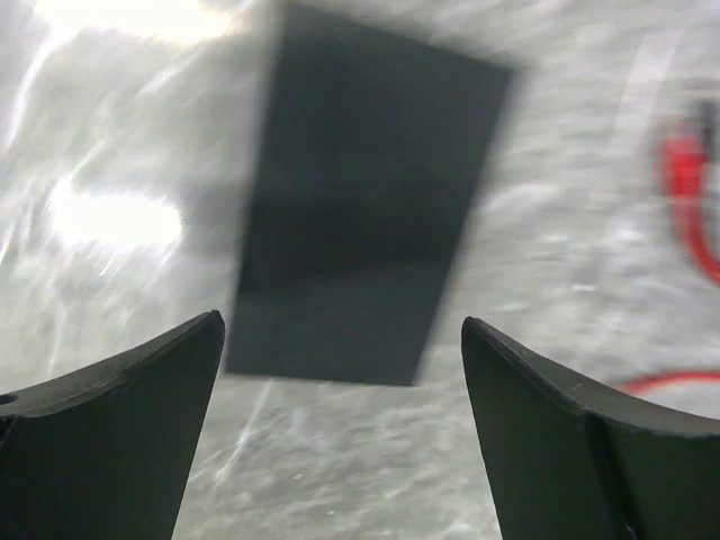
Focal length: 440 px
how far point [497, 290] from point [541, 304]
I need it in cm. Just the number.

3

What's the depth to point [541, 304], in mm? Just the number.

259

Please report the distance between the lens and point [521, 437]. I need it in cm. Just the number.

10

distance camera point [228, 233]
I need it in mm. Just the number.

200

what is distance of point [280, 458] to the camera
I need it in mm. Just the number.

263

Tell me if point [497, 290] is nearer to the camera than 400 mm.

Yes.

